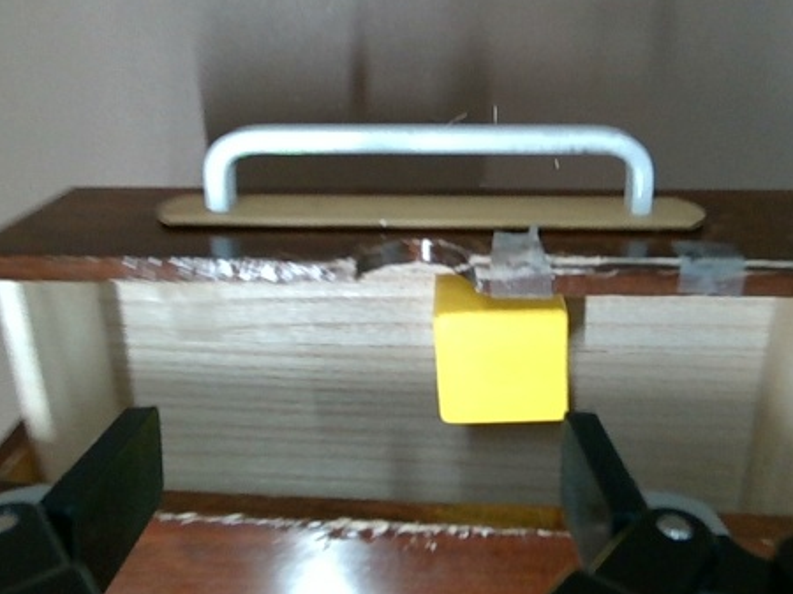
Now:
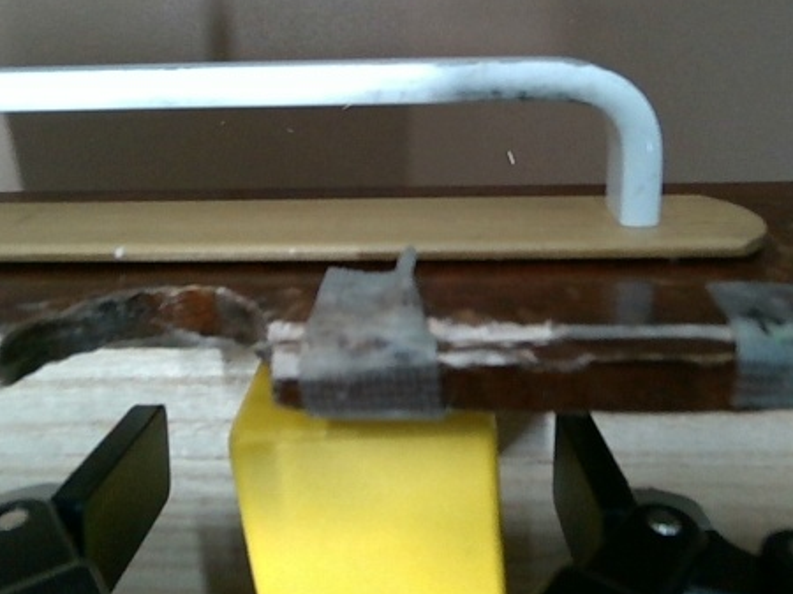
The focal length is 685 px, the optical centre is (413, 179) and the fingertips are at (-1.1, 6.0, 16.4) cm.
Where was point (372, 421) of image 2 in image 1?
[519, 299]
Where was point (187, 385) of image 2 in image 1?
[376, 302]
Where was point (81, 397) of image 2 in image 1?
[310, 309]
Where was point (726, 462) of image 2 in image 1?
[690, 352]
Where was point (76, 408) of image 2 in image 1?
[307, 314]
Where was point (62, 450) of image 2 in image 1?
[296, 341]
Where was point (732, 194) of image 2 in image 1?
[692, 197]
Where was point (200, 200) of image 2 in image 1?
[406, 197]
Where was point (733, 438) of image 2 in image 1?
[695, 337]
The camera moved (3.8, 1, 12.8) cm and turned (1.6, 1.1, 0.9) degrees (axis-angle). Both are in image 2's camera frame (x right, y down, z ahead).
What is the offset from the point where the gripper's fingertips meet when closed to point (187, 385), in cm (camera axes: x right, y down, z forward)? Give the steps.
Match in image 1: (376, 302)
Lens distortion: small
With the camera's turn undone = (376, 302) rotated by (-1.6, -1.1, -0.9) degrees = (365, 323)
Disparity in x = 365 - 187 = 178 px
Pixels from centre = 365 - 413 = -48 px
Depth = (focal length * move right - pixels from centre * move ahead) / disparity = (685 * 3.8 - (-48) * 12.8) / 178 = (2603 - (-614.4)) / 178 = 3217.4 / 178 = 18.1 cm
Right of the camera = (x - centre x) * depth / focal length = (187 - 413) * 18.1 / 685 = -6.0 cm
Down from the camera = (y - centre y) * depth / focal length = (385 - 179) * 18.1 / 685 = 5.4 cm
Offset = (right, down, depth) - fingertips = (-6.0, 5.4, 18.1) - (-1.1, 6.0, 16.4) = (-4.9, -0.6, 1.7) cm
If I closed now, would that point be between the fingertips? no
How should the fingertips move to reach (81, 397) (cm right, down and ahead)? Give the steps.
Match in image 1: (310, 309)
Lens distortion: small
With the camera's turn undone = (310, 309) rotated by (-1.6, -1.1, -0.9) degrees = (298, 331)
Disparity in x = 298 - 81 = 217 px
Pixels from centre = 298 - 413 = -115 px
Depth = (focal length * move right - pixels from centre * move ahead) / disparity = (685 * 3.8 - (-115) * 12.8) / 217 = (2603 - (-1472)) / 217 = 4075 / 217 = 18.8 cm
Right of the camera = (x - centre x) * depth / focal length = (81 - 413) * 18.8 / 685 = -9.1 cm
Down from the camera = (y - centre y) * depth / focal length = (397 - 179) * 18.8 / 685 = 6.0 cm
Offset = (right, down, depth) - fingertips = (-9.1, 6.0, 18.8) - (-1.1, 6.0, 16.4) = (-8.0, 0.0, 2.4) cm
If I closed now, would that point be between the fingertips? no
